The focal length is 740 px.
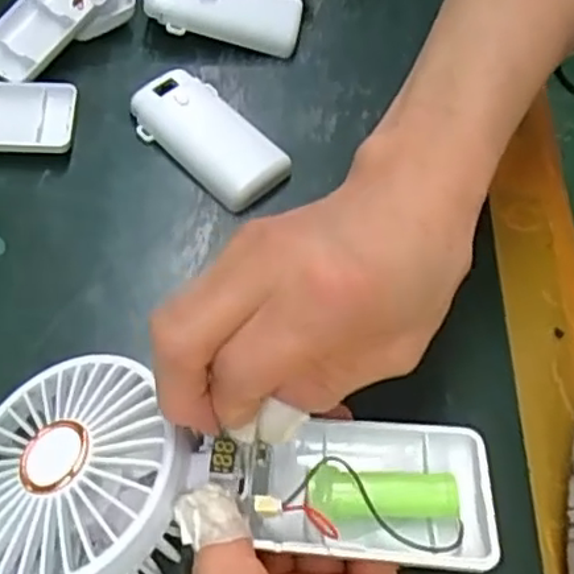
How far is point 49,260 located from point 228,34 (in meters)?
0.18

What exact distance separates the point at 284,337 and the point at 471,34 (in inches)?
6.13

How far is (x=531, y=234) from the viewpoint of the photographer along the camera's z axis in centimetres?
39.3

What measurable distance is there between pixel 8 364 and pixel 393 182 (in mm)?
184

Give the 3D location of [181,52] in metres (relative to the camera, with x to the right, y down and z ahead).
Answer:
(-0.065, -0.144, 0.434)

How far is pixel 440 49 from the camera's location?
0.30 meters

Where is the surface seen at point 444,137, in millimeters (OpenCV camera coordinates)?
(55, -54, 268)

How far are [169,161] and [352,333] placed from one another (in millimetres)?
199

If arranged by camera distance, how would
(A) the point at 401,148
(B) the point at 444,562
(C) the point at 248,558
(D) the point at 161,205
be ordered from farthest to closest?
(D) the point at 161,205 > (A) the point at 401,148 > (B) the point at 444,562 > (C) the point at 248,558

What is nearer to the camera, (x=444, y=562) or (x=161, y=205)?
(x=444, y=562)

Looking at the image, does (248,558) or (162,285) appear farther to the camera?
(162,285)

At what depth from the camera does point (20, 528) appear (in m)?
0.25

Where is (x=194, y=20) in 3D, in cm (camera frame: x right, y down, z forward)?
(-5.4, -15.8, 41.8)

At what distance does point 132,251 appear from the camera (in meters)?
0.36

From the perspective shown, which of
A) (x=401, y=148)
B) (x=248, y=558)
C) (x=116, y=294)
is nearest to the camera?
(x=248, y=558)

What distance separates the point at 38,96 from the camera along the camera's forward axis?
38.4cm

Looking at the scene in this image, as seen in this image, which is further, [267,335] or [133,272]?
[133,272]

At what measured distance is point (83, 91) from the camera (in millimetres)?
399

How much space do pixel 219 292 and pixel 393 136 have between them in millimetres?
100

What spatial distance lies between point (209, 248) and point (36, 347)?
9.6 centimetres

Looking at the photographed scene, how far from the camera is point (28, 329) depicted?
329mm

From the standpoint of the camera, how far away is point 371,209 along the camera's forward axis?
0.25 meters

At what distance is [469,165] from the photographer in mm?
262
